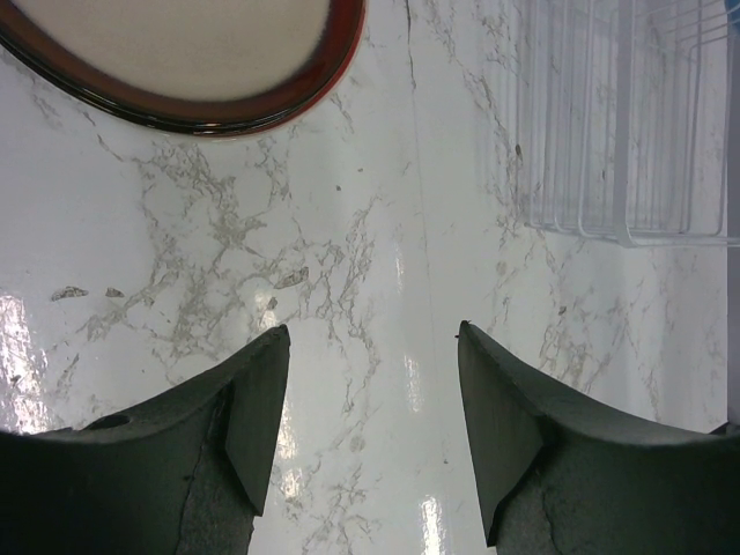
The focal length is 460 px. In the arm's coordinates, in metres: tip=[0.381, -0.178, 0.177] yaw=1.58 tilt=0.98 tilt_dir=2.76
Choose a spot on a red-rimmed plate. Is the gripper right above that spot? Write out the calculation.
Red-rimmed plate: at (268, 109)
Going straight down, the gripper lands at: (247, 307)
Offset right in the image ~ 0.000 m
Offset up in the image ~ 0.113 m
Image right, in the arm's axes = (cos(yaw), sin(yaw)) = (cos(1.58), sin(1.58)) = (-0.009, 1.000)
Image up, in the arm's axes = (-sin(yaw), cos(yaw)) = (-1.000, -0.009)
Move = offset right * image right + offset up * image up = 0.000 * (-0.009, 1.000) + 0.113 * (-1.000, -0.009) = (-0.113, -0.001) m
New position = tip + move = (0.381, -0.178) + (-0.113, -0.001) = (0.268, -0.179) m
Distance to move = sqrt((-0.113)**2 + (-0.001)**2) = 0.113 m
Lined up (within 0.02 m)? 0.113 >= 0.02, so no
